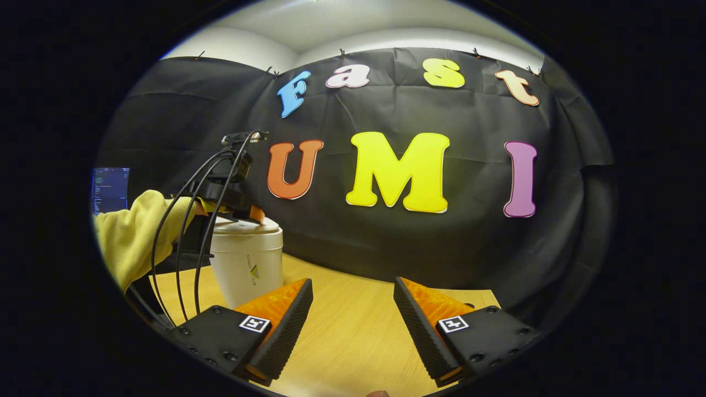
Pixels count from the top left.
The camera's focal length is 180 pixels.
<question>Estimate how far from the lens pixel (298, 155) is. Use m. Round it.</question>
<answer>0.81m</answer>
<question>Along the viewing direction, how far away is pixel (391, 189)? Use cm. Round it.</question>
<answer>62cm</answer>
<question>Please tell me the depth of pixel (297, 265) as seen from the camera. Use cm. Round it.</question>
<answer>75cm</answer>
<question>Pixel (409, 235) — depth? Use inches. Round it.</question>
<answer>24in</answer>
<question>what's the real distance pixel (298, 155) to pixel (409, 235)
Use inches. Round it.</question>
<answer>26in</answer>
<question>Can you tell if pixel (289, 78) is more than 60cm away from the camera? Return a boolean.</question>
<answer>true</answer>
